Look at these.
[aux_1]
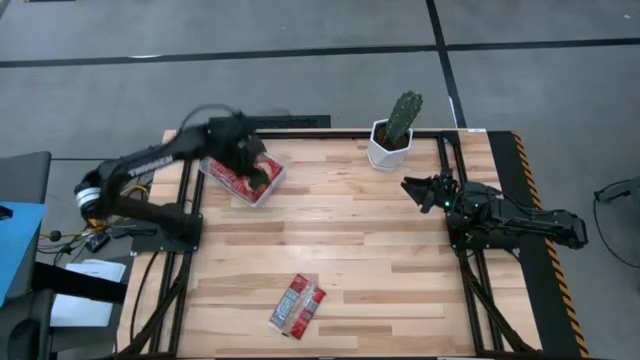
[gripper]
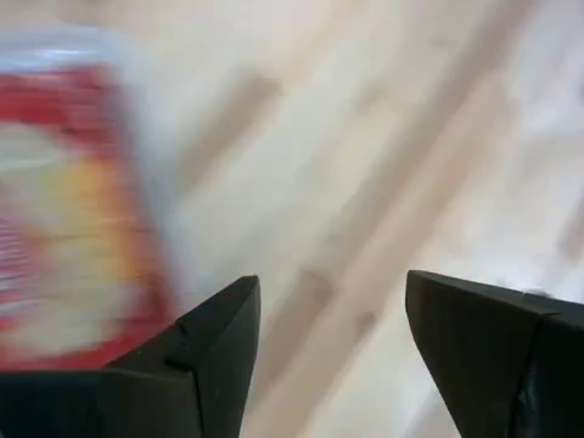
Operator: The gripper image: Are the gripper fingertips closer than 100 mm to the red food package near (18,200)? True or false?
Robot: false
